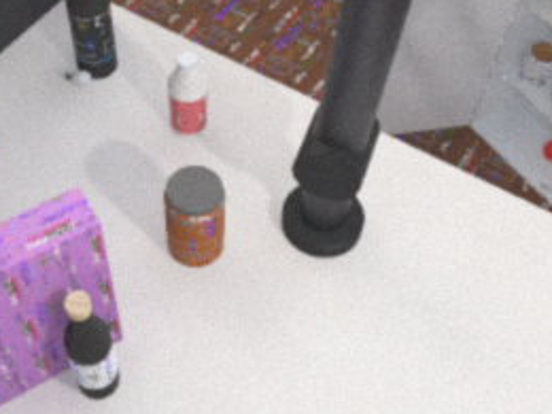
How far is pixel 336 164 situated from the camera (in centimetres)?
106.8

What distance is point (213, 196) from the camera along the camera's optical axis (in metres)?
1.116

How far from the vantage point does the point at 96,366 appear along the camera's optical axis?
1.011 metres

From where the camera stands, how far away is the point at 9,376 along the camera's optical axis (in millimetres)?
1037

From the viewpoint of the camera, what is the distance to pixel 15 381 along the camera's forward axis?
1.056 meters

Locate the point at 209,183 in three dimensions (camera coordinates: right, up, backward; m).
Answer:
(-0.096, 0.033, -1.128)

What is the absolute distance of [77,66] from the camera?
4.684 feet

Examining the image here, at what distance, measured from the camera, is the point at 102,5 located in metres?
1.297

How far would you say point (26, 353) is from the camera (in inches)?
40.07

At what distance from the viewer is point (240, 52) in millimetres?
2711
